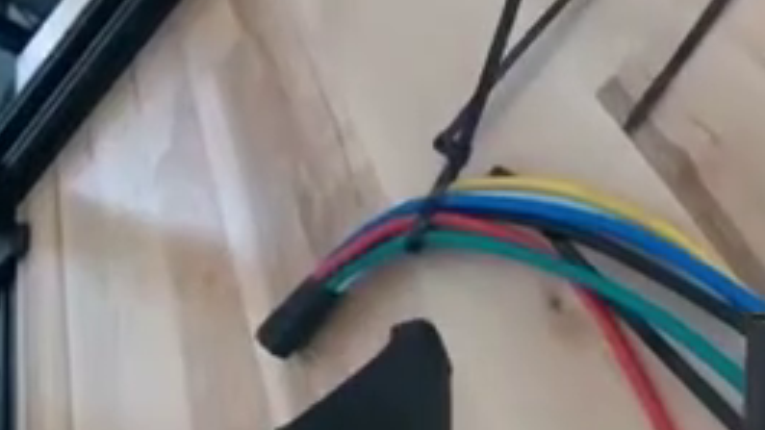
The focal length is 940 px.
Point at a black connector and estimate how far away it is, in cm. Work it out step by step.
Pixel: (290, 327)
Edges: (267, 350), (328, 289)
Span in the image = √((328 - 267)² + (350 - 289)²) = 86 px
Physical span ≈ 3.5 cm
Distance = focal length · physical span / span in the image = 940 · 3.5 / 86 = 38.3 cm
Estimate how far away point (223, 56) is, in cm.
51.5
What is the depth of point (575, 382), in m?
0.28
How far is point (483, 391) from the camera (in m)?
0.30
